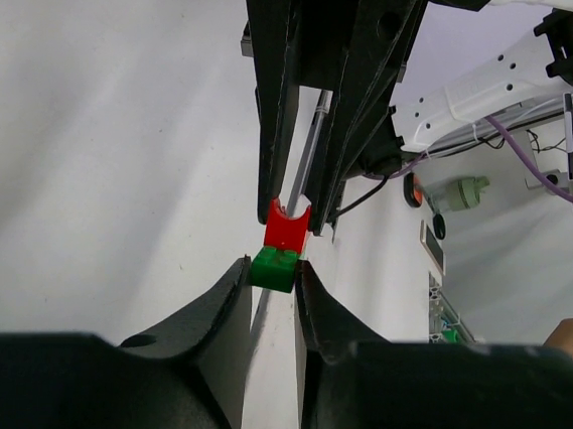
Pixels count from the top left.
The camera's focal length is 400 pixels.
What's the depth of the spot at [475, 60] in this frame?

about 29.8 inches

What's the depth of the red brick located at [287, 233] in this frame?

about 6.0 inches

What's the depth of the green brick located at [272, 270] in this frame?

about 5.5 inches

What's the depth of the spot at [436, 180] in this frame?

about 42.7 inches

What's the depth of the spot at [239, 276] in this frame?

about 4.8 inches

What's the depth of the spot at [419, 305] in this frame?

about 33.9 inches

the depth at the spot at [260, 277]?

about 5.6 inches

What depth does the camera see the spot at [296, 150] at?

about 23.4 inches

